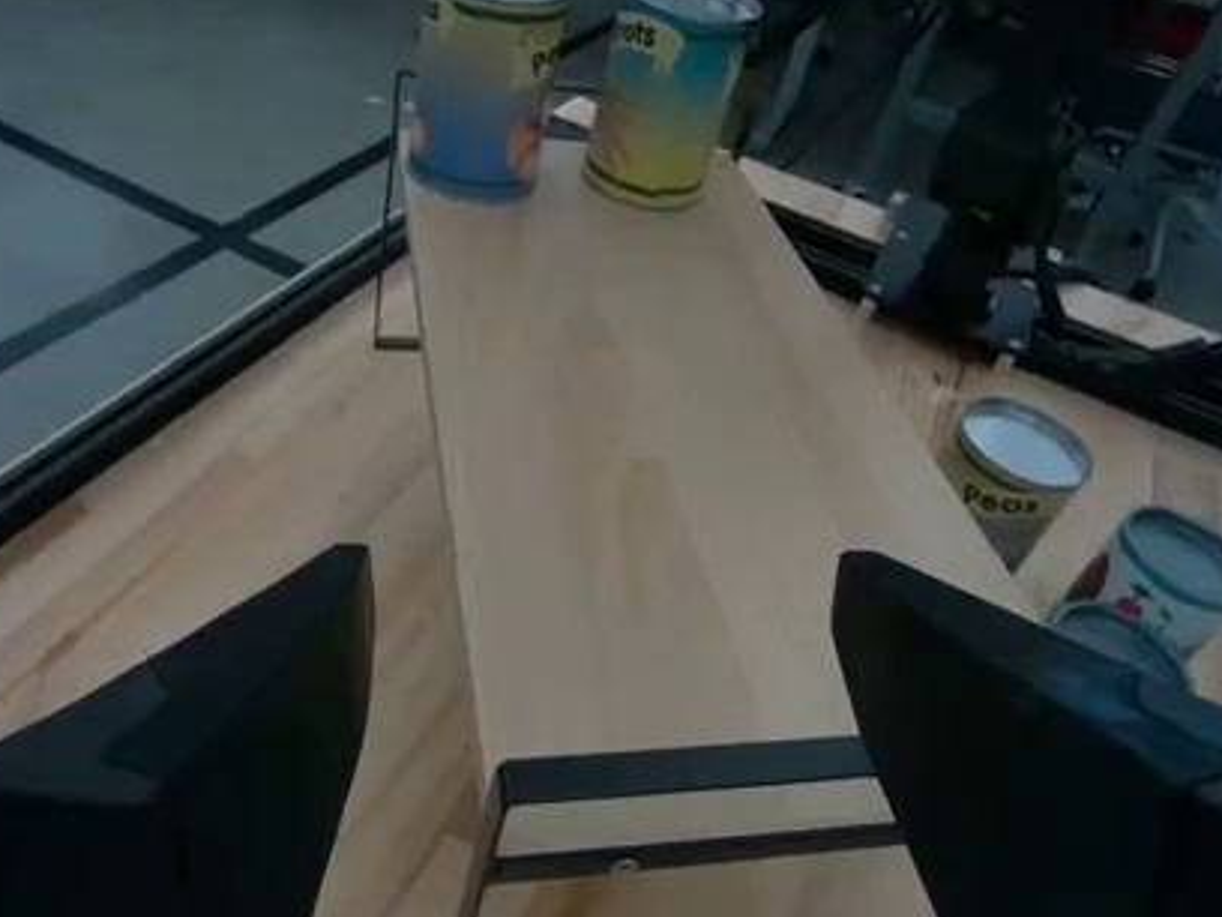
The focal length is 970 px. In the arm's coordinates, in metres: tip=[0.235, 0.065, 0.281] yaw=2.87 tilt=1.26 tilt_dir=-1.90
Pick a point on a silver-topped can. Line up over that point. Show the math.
Silver-topped can: at (1019, 465)
Going straight down, the gripper lands: below the image
Error right in the image ~ 0.263 m
Error up in the image ~ 0.287 m
Image right, in the arm's axes = (cos(yaw), sin(yaw)) = (cos(2.87), sin(2.87)) = (-0.963, 0.268)
Image up, in the arm's axes = (-sin(yaw), cos(yaw)) = (-0.268, -0.963)
Move = error right * image right + error up * image up = 0.263 * (-0.963, 0.268) + 0.287 * (-0.268, -0.963) = (-0.330, -0.206) m
New position = tip + move = (0.235, 0.065) + (-0.330, -0.206) = (-0.095, -0.141) m
Length of the move = sqrt((-0.330)**2 + (-0.206)**2) = 0.389 m
Already lined up (within 0.02 m)? 0.389 >= 0.02, so no
